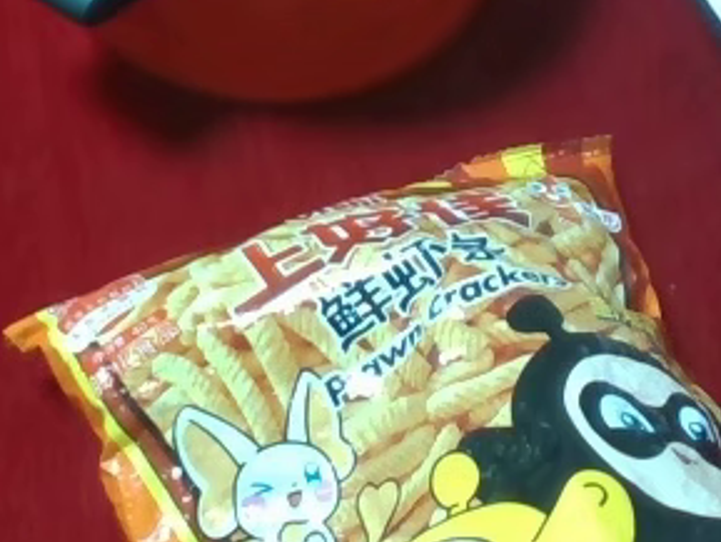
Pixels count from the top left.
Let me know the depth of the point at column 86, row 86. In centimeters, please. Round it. 43 cm
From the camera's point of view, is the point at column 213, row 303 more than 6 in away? yes
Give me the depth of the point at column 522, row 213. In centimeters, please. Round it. 36 cm
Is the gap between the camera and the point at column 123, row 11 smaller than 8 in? no
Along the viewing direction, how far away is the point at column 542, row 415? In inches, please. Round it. 12 in
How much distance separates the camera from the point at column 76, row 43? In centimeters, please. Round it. 44 cm
